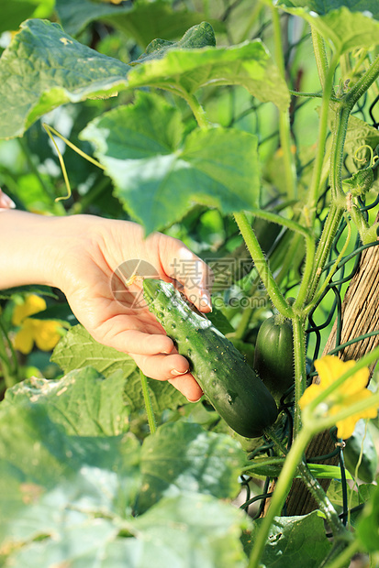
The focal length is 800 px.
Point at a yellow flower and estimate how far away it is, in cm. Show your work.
Position in the image: (340, 393)
Endpoints: (324, 356), (353, 431)
Apparent size = √((353 − 324)² + (431 − 356)²) = 80 px
Real size ≈ 4.6 cm
Distance = focal length × real size ÷ apparent size = 800 × 4.6 ÷ 80 = 46.0 cm
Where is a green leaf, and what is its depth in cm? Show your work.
Position in the image: (172, 164)
Endpoints: (81, 135), (259, 188)
Apparent size = √((259 − 81)² + (188 − 135)²) = 186 px
Real size ≈ 9.9 cm
Distance = focal length × real size ÷ apparent size = 800 × 9.9 ÷ 186 = 42.6 cm
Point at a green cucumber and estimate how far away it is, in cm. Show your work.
Position in the image: (213, 361)
Endpoints: (147, 278), (264, 427)
Apparent size = √((264 − 147)² + (427 − 278)²) = 189 px
Real size ≈ 13.7 cm
Distance = focal length × real size ÷ apparent size = 800 × 13.7 ÷ 189 = 58.0 cm
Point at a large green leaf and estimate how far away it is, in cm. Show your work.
Position in the image: (139, 541)
Endpoints: (16, 534), (248, 525)
Apparent size = √((248 − 16)² + (534 − 525)²) = 232 px
Real size ≈ 11.3 cm
Distance = focal length × real size ÷ apparent size = 800 × 11.3 ÷ 232 = 39.0 cm
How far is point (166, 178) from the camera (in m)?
0.41
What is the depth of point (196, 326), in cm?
59.9
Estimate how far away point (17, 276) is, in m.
0.70
